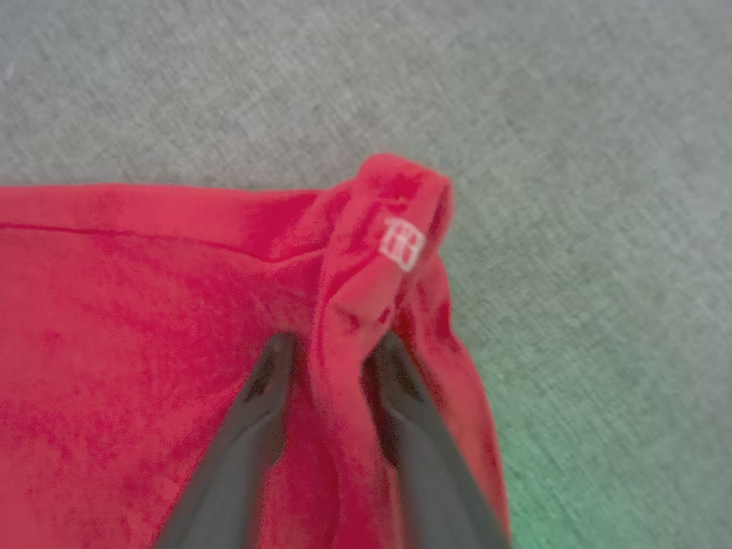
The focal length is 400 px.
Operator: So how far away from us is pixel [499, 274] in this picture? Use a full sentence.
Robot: From where the picture was taken, pixel [499, 274] is about 0.101 meters away.
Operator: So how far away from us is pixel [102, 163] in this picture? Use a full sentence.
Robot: From where the picture was taken, pixel [102, 163] is about 0.095 meters away.
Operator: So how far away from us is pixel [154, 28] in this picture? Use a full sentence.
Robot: From where the picture was taken, pixel [154, 28] is about 0.096 meters away.
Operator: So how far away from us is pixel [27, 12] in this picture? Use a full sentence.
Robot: From where the picture was taken, pixel [27, 12] is about 0.093 meters away.
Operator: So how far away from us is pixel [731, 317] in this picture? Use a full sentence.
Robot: From where the picture was taken, pixel [731, 317] is about 0.108 meters away.
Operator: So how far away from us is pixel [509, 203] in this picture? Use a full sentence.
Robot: From where the picture was taken, pixel [509, 203] is about 0.102 meters away.
